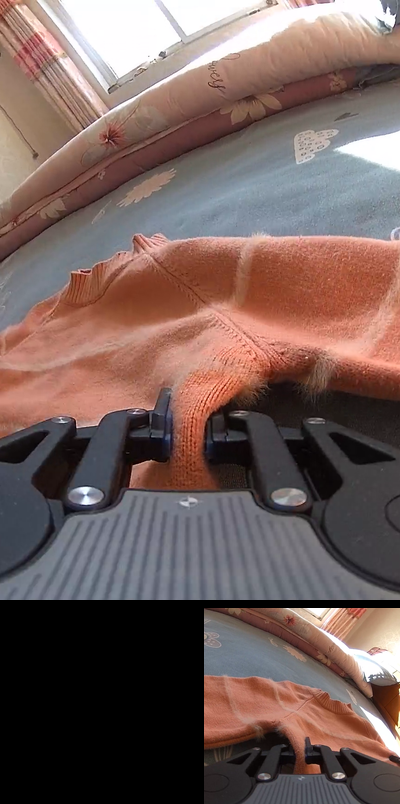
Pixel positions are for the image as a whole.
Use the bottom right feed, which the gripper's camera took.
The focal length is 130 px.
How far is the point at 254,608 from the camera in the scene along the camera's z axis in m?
0.57

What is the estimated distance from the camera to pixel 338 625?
187.7 centimetres

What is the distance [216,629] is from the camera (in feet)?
1.08

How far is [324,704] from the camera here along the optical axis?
0.36 m

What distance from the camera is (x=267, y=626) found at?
0.65 metres

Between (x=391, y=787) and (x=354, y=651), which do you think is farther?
(x=354, y=651)

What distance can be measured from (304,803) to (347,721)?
366 millimetres

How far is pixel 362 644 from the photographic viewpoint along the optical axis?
5.894ft

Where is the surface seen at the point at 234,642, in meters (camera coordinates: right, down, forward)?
(-0.220, -0.209, 0.332)

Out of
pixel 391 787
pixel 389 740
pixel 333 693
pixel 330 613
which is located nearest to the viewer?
pixel 391 787

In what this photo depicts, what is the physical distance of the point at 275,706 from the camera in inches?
9.28

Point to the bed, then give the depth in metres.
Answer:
(235, 663), 0.263 metres

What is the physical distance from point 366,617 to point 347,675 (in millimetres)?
2033

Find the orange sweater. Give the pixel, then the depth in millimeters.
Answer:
[319, 727], 277 millimeters

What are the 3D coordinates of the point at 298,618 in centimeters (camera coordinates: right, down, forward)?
(-2.1, -55.0, 65.1)

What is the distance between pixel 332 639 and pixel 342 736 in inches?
29.37

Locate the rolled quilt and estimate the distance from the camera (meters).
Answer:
(306, 634), 0.707 meters

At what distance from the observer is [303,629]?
685 millimetres

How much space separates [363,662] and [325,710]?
93.4 centimetres

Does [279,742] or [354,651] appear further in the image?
[354,651]
